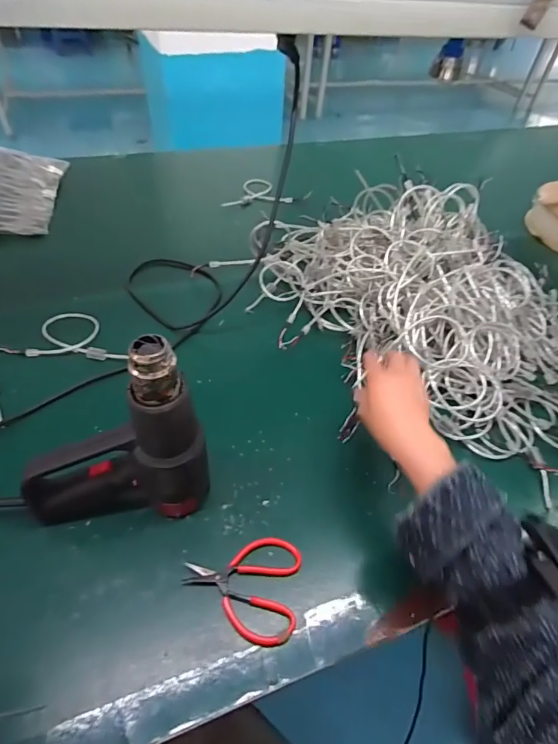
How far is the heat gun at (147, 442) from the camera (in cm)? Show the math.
Edges: (160, 335), (160, 513)
True size across the line of sight ≈ 17.2 cm
Apparent size = 513 - 335 = 178 px
Focal length ≈ 420 px
Distance = focal length × true size / apparent size = 420 × 17.2 / 178 = 40.6 cm
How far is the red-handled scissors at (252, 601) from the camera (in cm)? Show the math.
Edges: (184, 564), (301, 564)
True size across the line of sight ≈ 11.8 cm
Apparent size = 301 - 184 = 117 px
Distance = focal length × true size / apparent size = 420 × 11.8 / 117 = 42.4 cm
